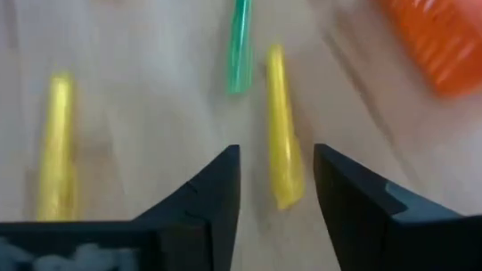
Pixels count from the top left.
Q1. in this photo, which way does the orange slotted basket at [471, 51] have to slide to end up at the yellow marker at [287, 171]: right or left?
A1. Left

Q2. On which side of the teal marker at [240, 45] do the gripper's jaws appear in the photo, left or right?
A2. Right

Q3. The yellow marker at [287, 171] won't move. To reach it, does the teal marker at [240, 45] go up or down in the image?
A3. Down

